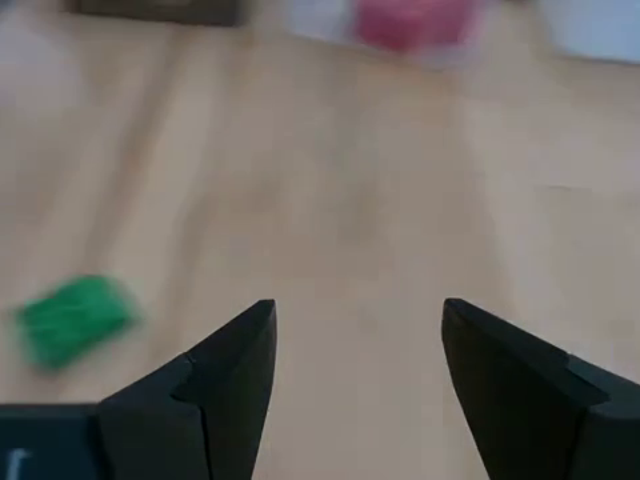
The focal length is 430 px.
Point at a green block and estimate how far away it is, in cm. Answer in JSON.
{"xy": [74, 318], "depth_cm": 19.3}
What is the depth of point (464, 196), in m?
0.286
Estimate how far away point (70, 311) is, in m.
0.194
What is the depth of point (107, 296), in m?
0.205
